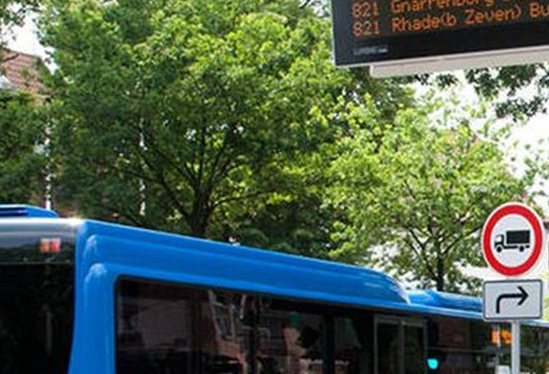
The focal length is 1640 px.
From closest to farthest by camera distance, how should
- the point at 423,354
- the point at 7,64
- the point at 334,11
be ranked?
the point at 334,11 < the point at 423,354 < the point at 7,64

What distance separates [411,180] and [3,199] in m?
8.87

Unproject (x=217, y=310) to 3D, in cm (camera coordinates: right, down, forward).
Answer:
(-47, 102, 1348)

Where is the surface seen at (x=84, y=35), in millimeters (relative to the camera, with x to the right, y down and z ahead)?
(-3667, -2930, 31633)

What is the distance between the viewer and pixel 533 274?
46.8 feet

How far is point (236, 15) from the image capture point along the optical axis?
105 ft

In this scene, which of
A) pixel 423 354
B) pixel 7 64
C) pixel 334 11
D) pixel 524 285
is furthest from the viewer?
pixel 7 64

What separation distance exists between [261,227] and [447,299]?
22114 millimetres

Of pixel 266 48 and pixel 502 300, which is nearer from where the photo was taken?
pixel 502 300

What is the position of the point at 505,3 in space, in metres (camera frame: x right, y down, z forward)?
(1.35, -1.07, 9.73)

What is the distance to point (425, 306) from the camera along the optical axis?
1815cm

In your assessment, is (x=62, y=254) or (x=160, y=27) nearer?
(x=62, y=254)

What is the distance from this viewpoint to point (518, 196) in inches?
1417

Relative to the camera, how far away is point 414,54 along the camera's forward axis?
32.6ft

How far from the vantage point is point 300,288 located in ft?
49.4

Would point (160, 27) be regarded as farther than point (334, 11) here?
Yes

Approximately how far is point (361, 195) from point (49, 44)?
7830mm

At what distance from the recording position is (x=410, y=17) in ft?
32.9

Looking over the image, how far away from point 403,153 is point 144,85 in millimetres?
7601

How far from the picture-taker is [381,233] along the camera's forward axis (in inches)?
1443

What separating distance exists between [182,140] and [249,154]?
1400 mm

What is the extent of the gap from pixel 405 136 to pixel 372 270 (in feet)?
66.7

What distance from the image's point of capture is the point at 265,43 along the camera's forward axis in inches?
1232
